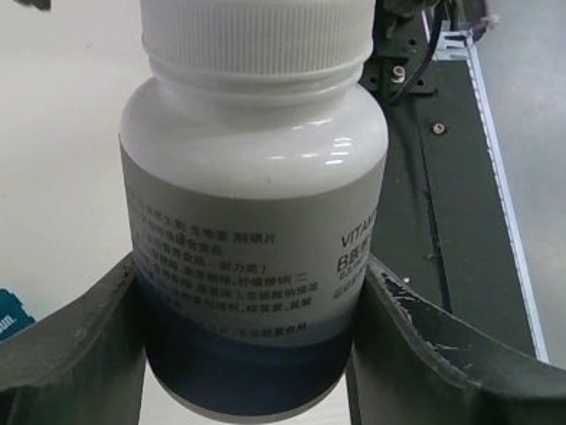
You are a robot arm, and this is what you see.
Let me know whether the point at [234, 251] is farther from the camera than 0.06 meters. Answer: yes
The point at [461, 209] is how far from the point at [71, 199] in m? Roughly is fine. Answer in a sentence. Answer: Measured in 3D, the distance from the point at [71, 199] to the point at [461, 209] is 0.28 meters.
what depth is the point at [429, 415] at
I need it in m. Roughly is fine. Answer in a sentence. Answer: The range from the camera to the point at [429, 415] is 0.07 meters.
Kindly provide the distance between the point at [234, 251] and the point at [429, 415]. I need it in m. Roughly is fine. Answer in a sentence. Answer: Measured point to point, the point at [234, 251] and the point at [429, 415] are 0.04 meters apart.
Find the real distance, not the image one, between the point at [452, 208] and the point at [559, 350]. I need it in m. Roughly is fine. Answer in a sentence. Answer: The direct distance between the point at [452, 208] and the point at [559, 350] works out to 0.12 meters.
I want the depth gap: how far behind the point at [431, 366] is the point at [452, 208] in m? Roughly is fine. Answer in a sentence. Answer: Compared with the point at [431, 366], the point at [452, 208] is farther from the lens by 0.35 meters.
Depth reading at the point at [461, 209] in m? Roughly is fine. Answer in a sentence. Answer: The camera depth at the point at [461, 209] is 0.43 meters.
